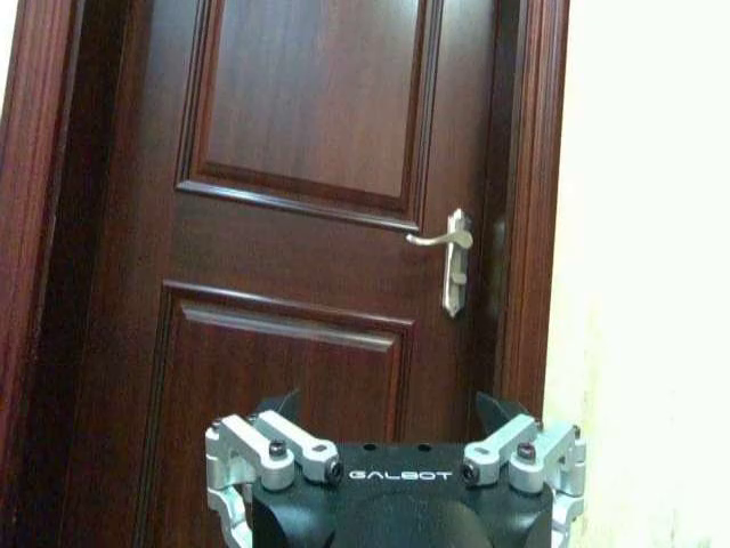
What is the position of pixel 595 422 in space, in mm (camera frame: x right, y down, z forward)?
(357, 172, 591)

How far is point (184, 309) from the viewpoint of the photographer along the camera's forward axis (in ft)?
2.116

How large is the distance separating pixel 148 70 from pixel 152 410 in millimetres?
452

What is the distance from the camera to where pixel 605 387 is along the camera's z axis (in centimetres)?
59.5

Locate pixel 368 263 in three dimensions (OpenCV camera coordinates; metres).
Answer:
(-0.007, -0.023, 0.674)

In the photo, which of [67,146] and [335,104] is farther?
[335,104]

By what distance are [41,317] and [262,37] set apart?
48.9 centimetres

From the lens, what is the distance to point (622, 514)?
0.584 m

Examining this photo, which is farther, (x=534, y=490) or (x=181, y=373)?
(x=181, y=373)

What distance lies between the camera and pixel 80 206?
0.583 m

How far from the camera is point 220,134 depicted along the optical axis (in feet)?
2.173

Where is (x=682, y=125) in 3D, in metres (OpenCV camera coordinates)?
(0.531, -0.200, 0.634)

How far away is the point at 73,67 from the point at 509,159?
0.690 metres

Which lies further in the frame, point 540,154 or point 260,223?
point 260,223

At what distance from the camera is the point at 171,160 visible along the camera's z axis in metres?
0.653

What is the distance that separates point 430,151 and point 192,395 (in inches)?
21.32

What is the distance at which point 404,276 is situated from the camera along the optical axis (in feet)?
2.226

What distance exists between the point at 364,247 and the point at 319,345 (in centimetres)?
15.5

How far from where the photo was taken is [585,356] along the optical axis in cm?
59.6

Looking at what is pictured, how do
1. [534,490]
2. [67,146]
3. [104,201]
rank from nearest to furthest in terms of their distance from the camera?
[534,490]
[67,146]
[104,201]

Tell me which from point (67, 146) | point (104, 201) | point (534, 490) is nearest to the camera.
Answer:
point (534, 490)

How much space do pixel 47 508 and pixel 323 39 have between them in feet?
2.446

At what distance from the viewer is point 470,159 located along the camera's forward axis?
701 millimetres
